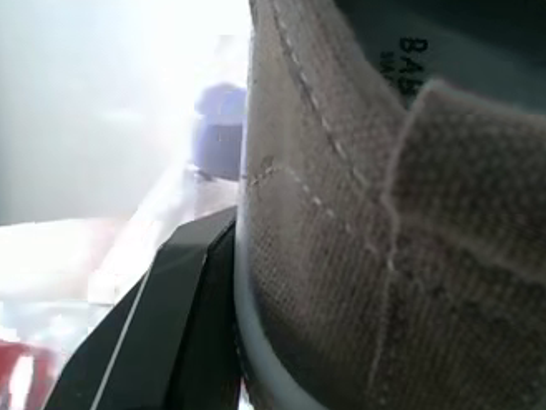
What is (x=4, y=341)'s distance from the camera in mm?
345

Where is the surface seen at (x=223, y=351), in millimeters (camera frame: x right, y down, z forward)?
(-6, 18, 80)

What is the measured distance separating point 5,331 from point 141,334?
1.124 ft

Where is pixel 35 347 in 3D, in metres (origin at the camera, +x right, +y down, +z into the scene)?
(-0.124, 0.075, 0.361)

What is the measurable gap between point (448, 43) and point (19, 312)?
0.36 meters

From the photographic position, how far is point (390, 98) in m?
0.05

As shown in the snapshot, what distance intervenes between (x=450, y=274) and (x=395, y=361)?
0.035 ft

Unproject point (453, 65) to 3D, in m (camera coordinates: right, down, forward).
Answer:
(0.024, -0.018, 0.082)

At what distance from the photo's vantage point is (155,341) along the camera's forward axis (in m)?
0.07

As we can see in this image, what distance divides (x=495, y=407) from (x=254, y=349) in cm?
2.8

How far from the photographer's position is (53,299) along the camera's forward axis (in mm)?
412

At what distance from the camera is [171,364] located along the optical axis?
66 millimetres

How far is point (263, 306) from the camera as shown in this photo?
2.84 inches

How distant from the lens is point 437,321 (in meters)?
0.06

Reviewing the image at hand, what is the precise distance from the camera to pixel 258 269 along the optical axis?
2.84 inches

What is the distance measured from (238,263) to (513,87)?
4.0 cm

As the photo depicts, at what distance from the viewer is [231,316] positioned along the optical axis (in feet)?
0.27
